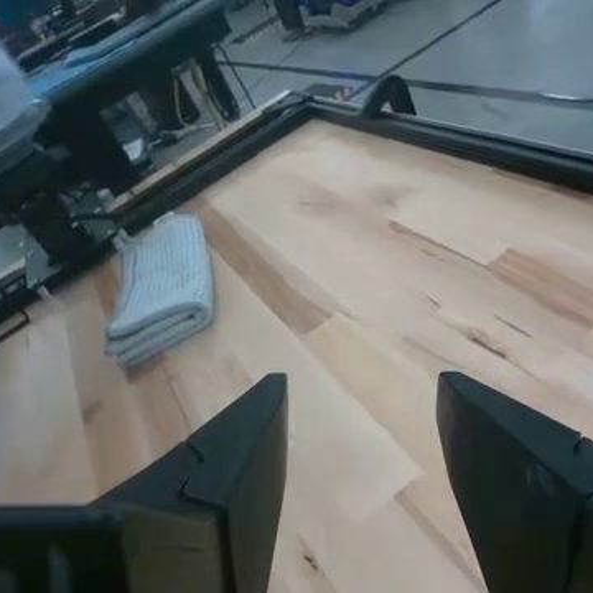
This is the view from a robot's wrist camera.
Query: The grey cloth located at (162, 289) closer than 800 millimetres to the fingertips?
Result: yep
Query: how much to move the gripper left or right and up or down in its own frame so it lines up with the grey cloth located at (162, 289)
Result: left by 151 millimetres, down by 111 millimetres
